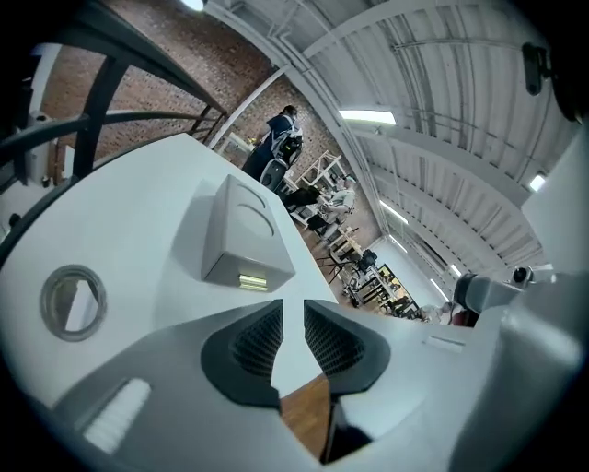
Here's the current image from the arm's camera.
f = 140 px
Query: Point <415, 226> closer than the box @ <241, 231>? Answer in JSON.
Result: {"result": false}
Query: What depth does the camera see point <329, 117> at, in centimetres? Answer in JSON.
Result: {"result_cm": 272.5}
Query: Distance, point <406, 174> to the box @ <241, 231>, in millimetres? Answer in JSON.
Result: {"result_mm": 4109}
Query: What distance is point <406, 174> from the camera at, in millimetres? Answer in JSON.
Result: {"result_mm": 2743}
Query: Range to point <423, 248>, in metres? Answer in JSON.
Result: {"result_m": 4.017}
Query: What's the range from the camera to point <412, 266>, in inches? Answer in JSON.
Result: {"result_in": 173.3}
